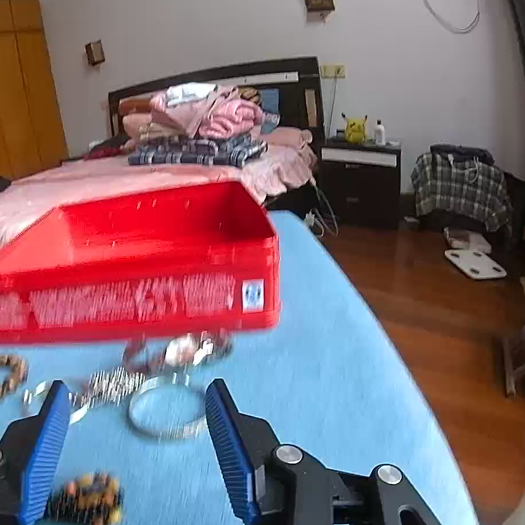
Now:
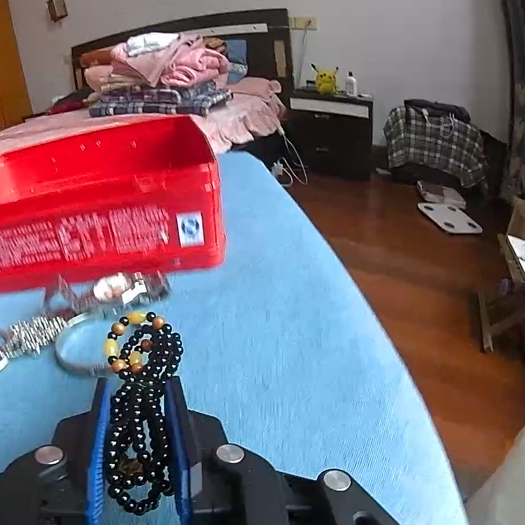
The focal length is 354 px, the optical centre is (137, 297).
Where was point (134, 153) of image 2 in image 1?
[188, 214]
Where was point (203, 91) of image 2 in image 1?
[239, 143]
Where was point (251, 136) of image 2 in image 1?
[284, 188]
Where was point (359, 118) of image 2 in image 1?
[388, 167]
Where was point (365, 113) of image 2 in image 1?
[393, 162]
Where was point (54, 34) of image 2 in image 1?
[91, 79]
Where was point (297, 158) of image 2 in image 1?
[328, 208]
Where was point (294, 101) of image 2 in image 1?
[325, 152]
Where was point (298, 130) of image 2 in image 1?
[329, 181]
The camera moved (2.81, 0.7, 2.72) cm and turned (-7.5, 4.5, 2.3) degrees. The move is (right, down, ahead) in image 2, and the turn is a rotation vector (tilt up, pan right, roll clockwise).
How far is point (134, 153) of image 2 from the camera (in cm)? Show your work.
Match in image 1: (188, 214)
Lens distortion: too large to triangulate
Depth by eye: about 39.9 cm
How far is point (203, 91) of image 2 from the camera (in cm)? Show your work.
Match in image 1: (239, 143)
Lens distortion: too large to triangulate
Depth by eye: about 125.5 cm
